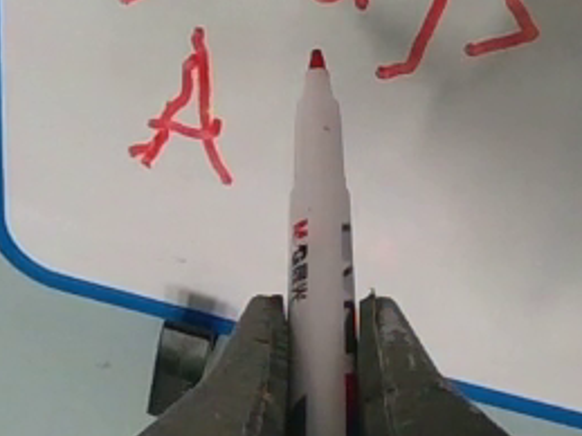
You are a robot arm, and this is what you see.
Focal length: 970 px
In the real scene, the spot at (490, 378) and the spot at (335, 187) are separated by 0.115 m, point to point.
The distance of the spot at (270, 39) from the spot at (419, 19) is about 0.032 m.
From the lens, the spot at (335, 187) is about 0.152 m away.
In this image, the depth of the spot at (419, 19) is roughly 0.192 m.
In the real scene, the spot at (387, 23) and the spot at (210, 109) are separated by 0.046 m, point to point.
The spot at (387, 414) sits 0.097 m from the camera.
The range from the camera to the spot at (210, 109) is 0.216 m.
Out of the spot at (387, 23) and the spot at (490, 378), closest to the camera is the spot at (387, 23).
